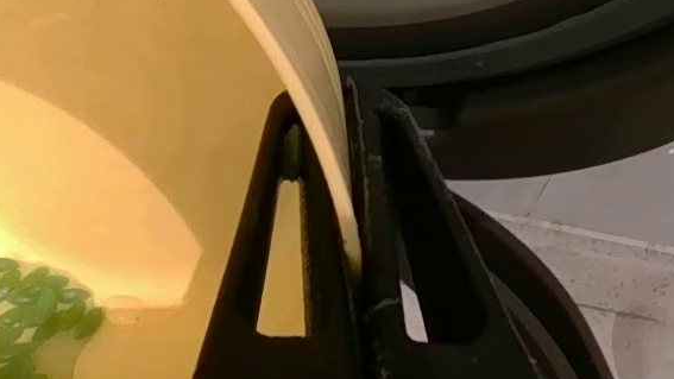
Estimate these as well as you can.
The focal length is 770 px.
**Question:** At what distance from the camera does the spot at pixel (74,11) appear? (in inches) Digits only.
**Answer:** 6.3

**Question:** Measure the spot at pixel (649,342) to the spot at pixel (673,240), straight line. (in inches) Digits only.
**Answer:** 2.3

**Question:** How long would a straight line from the spot at pixel (33,90) to the spot at pixel (81,120) be? (in inches) Digits only.
**Answer:** 0.5

**Question:** The spot at pixel (673,240) is less than 10 inches from camera, true?
**Answer:** no

**Question:** Say how far the spot at pixel (74,11) is from the spot at pixel (212,111). (in inches) Digits only.
**Answer:** 1.5

**Question:** i need the depth for the spot at pixel (153,105)
(in inches) Digits only.
**Answer:** 6.7

